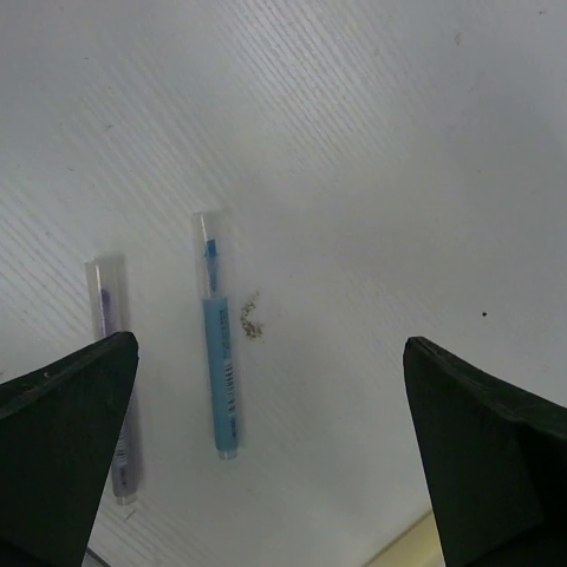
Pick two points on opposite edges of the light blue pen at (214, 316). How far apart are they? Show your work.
Real span: about 12.0 cm
Opposite edges: (206, 213), (227, 458)
Apparent span = sqrt((227 - 206)^2 + (458 - 213)^2) = 246 px
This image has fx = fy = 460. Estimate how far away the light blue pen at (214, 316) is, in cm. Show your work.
Depth = focal length * real span / apparent span = 460 * 12.0 / 246 = 22.4 cm
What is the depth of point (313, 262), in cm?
21.5
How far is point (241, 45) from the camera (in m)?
0.191
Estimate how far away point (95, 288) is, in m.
0.205
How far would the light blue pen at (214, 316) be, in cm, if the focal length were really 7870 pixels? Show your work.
Depth = focal length * real span / apparent span = 7870 * 12.0 / 246 = 383.9 cm
